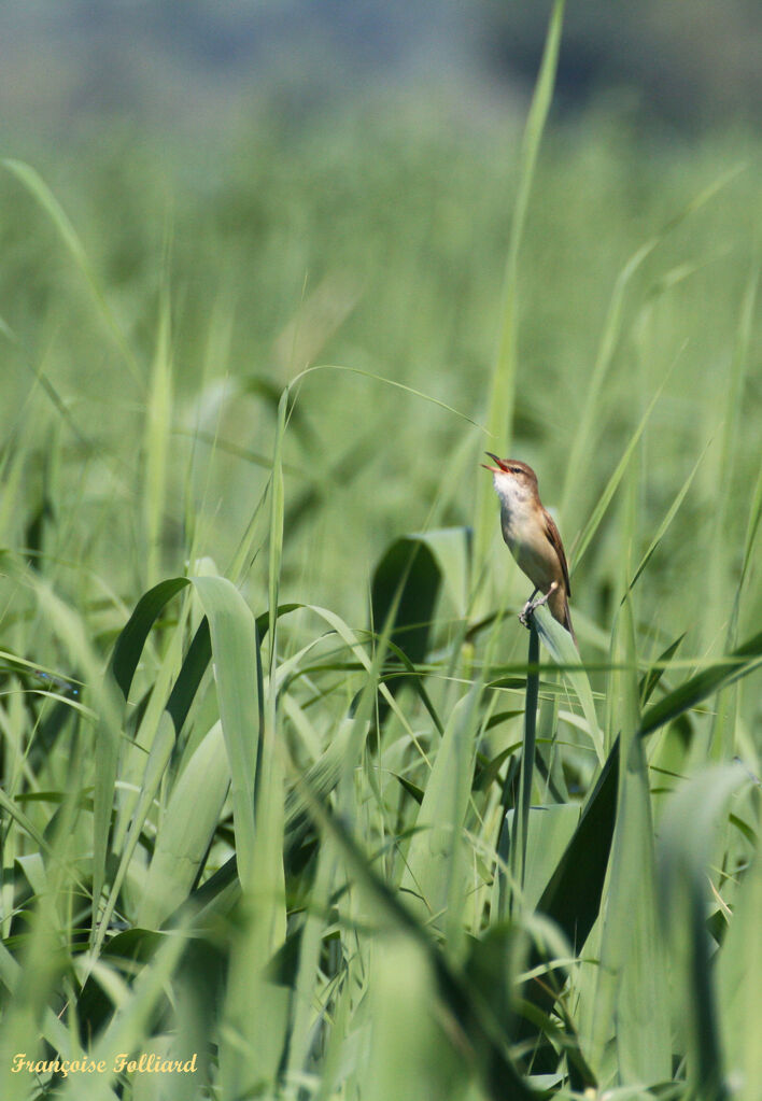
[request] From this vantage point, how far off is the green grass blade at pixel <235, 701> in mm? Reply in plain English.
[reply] Looks like 1081 millimetres.
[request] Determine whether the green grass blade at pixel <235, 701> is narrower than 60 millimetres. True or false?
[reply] true
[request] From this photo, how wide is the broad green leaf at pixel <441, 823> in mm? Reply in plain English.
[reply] 37 millimetres, roughly.
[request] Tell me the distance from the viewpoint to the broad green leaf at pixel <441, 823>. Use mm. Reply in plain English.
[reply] Approximately 1105 millimetres.
